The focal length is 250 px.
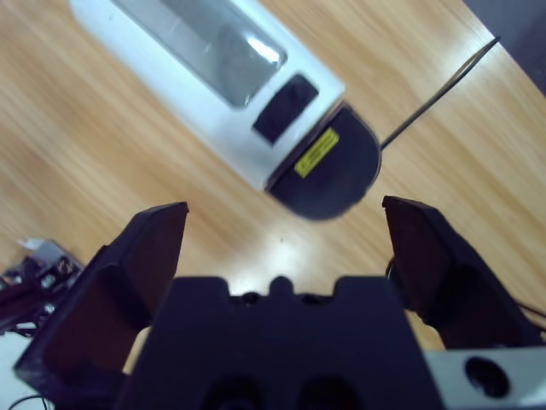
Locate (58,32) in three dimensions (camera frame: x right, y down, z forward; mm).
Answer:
(-322, -269, 351)

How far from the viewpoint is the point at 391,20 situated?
0.371 meters

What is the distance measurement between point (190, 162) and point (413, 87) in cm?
35.3

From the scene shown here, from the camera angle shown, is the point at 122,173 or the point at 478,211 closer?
the point at 122,173

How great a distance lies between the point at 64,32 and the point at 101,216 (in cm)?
27.1

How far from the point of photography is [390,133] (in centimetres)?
38.6

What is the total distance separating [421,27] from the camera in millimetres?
374

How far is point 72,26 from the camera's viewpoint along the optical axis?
35.1 centimetres

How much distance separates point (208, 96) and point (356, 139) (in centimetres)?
12.5

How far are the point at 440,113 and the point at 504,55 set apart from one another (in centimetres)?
14.0

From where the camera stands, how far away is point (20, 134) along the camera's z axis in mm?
361

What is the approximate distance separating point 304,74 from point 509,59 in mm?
436

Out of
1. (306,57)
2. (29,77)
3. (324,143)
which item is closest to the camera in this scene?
(306,57)

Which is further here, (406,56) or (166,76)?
(406,56)

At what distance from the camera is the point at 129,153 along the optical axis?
1.220ft

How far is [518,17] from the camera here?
1.090 meters

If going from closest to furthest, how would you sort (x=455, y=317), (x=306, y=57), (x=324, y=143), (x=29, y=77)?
(x=455, y=317)
(x=306, y=57)
(x=324, y=143)
(x=29, y=77)

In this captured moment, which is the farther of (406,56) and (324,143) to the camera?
(406,56)

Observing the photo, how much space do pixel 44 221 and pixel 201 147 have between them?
262 mm

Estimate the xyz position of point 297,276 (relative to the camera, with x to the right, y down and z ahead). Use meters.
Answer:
(0.027, 0.093, 0.401)

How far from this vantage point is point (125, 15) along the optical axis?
159 millimetres

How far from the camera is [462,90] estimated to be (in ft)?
1.260

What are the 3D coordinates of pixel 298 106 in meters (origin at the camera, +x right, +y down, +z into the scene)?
(0.012, -0.072, 0.165)
